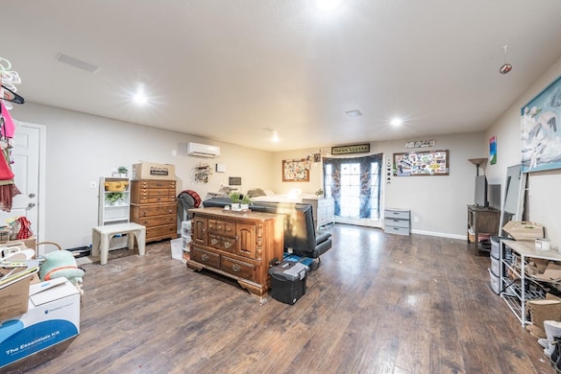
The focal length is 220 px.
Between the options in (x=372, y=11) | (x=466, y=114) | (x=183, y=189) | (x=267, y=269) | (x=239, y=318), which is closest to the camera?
(x=372, y=11)

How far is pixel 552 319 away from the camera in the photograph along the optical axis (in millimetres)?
1818

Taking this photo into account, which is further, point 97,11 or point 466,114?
point 466,114

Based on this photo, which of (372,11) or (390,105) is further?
(390,105)

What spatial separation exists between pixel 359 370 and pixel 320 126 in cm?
396

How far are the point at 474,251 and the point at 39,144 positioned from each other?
7.59 m

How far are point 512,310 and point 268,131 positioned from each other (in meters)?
4.57

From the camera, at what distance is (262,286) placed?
2.44 m

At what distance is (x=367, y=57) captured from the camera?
2091mm

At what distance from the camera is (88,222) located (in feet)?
13.3

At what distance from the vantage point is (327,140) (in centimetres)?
608

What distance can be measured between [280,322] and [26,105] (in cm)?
473

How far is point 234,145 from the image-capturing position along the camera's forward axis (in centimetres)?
674

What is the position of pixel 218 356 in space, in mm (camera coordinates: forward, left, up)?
(1647, 454, -1240)

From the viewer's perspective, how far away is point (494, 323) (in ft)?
6.63

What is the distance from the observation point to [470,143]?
5040 mm

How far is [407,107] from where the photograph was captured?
349 cm

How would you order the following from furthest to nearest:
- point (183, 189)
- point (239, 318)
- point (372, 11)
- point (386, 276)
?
point (183, 189), point (386, 276), point (239, 318), point (372, 11)

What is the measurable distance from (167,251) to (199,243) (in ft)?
4.75

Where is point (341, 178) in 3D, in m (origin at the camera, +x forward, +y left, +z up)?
(6.78, -1.85, 0.25)

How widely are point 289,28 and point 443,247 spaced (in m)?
4.78

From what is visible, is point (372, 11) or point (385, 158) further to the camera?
point (385, 158)

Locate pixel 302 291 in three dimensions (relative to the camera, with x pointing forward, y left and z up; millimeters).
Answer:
(2505, -239, -1162)
